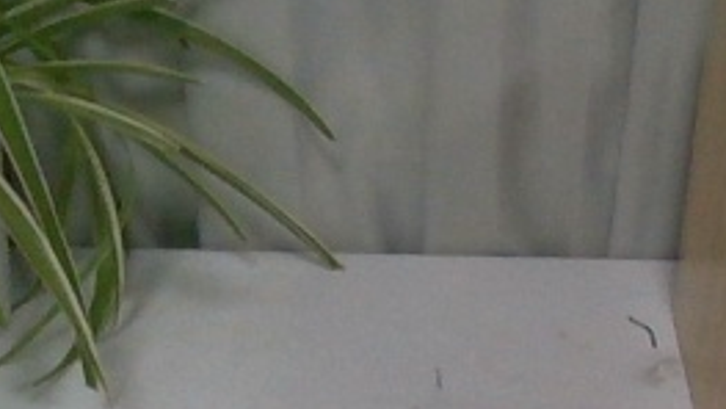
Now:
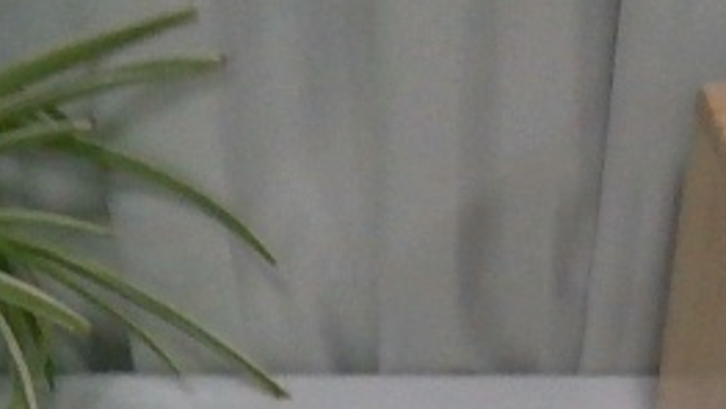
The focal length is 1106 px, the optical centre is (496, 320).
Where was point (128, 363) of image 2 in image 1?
[195, 240]
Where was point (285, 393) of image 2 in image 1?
[339, 265]
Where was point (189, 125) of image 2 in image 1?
[261, 5]
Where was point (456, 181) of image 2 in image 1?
[500, 62]
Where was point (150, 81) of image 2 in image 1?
out of view
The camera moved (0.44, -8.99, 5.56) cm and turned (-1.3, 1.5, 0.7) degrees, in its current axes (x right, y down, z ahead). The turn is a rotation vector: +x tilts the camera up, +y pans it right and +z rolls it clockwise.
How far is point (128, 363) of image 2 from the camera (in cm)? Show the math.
In image 1: (195, 240)
Lens distortion: small
Corrected for the turn = (195, 240) rotated by (1.3, -1.5, -0.7) degrees = (162, 218)
Disparity in y = 218 - 363 = -145 px
Pixels from centre = 218 - 320 = -102 px
Depth = (focal length * move down - pixels from centre * move ahead) / disparity = (1106 * (-8.99) - (-102) * 5.56) / (-145) = (-9942.94 - (-567.12)) / (-145) = -9375.82 / (-145) = 64.7 cm
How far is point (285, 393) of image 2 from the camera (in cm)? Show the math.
In image 1: (339, 265)
Lens distortion: small
Corrected for the turn = (339, 265) rotated by (1.3, -1.5, -0.7) degrees = (308, 242)
Disparity in y = 242 - 393 = -151 px
Pixels from centre = 242 - 320 = -78 px
Depth = (focal length * move down - pixels from centre * move ahead) / disparity = (1106 * (-8.99) - (-78) * 5.56) / (-151) = (-9942.94 - (-433.68)) / (-151) = -9509.26 / (-151) = 63.0 cm
